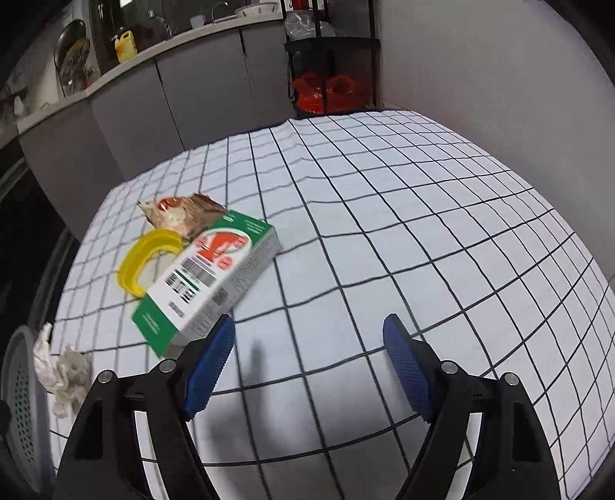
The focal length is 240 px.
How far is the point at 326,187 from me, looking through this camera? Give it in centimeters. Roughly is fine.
Somewhere near 24 cm.
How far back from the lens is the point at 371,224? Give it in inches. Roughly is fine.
The point at 371,224 sits about 8 in away.
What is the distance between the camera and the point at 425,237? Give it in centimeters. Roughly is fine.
About 18 cm.
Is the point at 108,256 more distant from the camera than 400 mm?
No
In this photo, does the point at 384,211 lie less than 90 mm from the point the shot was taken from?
No
